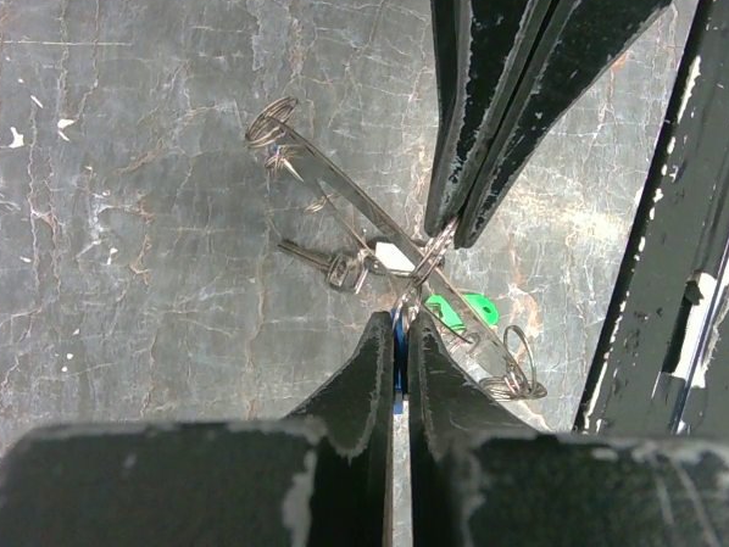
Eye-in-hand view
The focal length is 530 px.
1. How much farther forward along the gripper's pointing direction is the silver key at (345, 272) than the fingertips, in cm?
~10.5 cm
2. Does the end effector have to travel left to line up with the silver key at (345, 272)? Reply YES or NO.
YES
